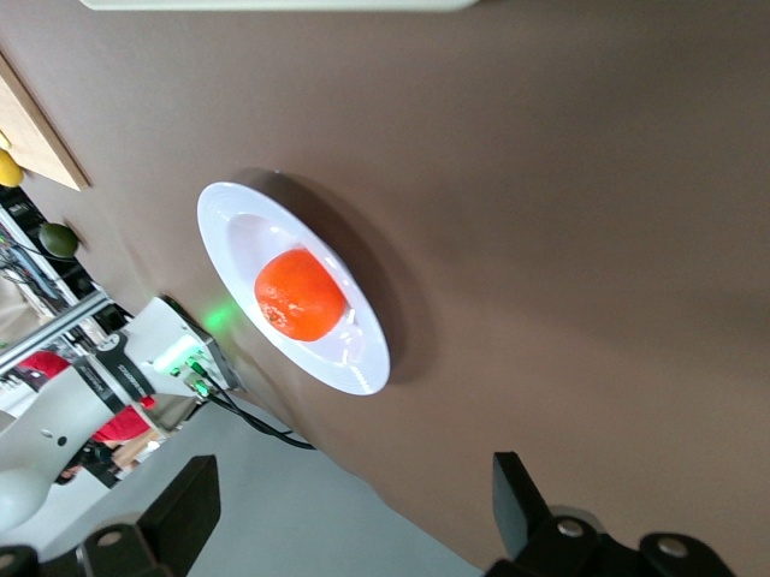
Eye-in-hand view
**How much reach is still needed along the approach axis to get level with the orange at (301,299)? (Unit: centimetres) Digits only.**
18.9

**Estimate the left/right move needed to align the gripper with the plate at (247,228). (Unit: centimetres) Digits only. Use signs: + is right.**
-10.7

**Is the orange at (301,299) found on the right side of the jaws from the camera's view? Yes or no?**
no

